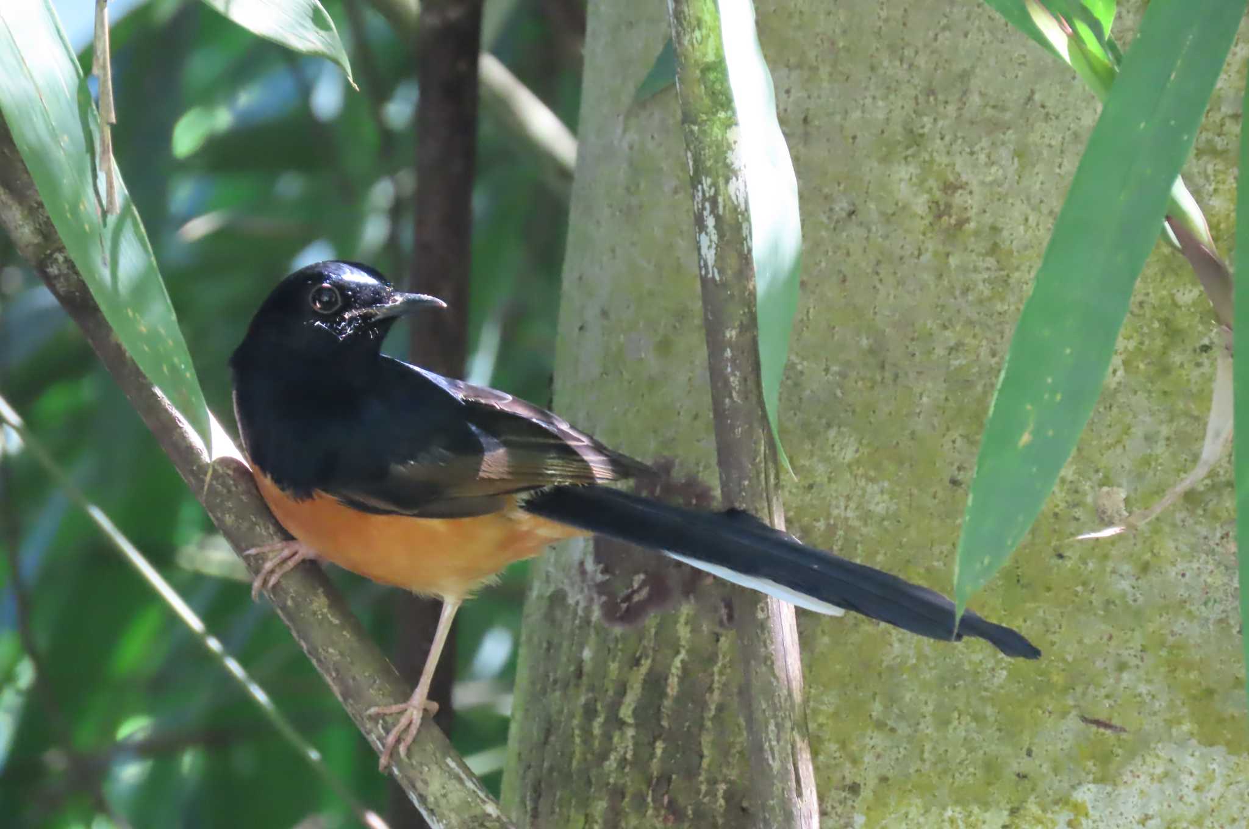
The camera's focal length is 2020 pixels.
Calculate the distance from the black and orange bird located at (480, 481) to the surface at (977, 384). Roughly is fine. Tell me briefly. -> Looks like 125 millimeters.
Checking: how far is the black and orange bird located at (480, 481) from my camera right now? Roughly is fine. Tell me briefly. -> Estimated at 488 millimeters.
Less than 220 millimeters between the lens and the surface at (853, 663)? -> No
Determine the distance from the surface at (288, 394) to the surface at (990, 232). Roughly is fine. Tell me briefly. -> It's about 181 millimeters.
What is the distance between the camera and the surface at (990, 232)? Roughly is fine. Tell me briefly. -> About 438 millimeters.
